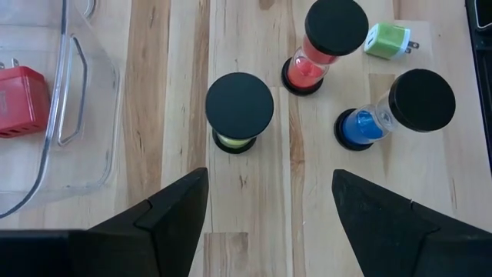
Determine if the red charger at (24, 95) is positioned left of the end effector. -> yes
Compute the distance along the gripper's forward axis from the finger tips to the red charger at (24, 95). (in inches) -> 5.0 in
